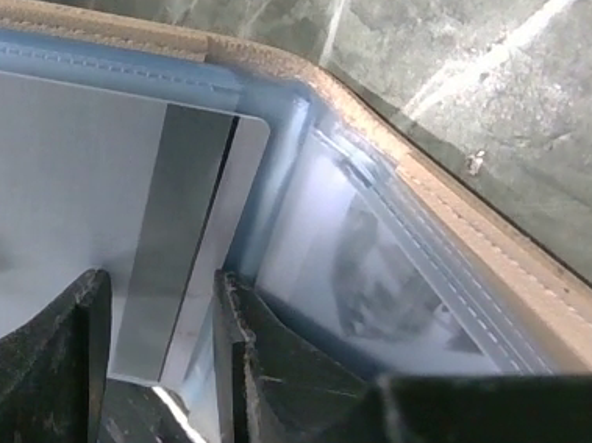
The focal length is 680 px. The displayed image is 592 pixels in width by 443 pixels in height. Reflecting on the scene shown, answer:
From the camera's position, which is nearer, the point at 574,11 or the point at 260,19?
the point at 574,11

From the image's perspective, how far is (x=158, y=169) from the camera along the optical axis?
0.127 meters

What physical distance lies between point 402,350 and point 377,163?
31 mm

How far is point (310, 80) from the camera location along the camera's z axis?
4.65 inches

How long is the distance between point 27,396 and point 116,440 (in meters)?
0.165

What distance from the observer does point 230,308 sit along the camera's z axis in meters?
0.116

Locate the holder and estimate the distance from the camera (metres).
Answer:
(483, 253), 0.102 metres

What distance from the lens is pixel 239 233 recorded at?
0.455 feet

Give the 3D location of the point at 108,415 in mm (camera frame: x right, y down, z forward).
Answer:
(-65, 67, 229)

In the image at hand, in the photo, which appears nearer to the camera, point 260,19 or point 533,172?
point 533,172

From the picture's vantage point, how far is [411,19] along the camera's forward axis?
0.345 ft

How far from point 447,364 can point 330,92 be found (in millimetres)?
47

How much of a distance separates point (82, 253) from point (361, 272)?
0.061m

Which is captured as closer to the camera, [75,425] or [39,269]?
[75,425]

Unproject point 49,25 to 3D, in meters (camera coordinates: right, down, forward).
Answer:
(-0.041, -0.033, 0.108)

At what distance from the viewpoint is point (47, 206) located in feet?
0.432

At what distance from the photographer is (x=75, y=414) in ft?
0.334

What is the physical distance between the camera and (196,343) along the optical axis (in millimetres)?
161
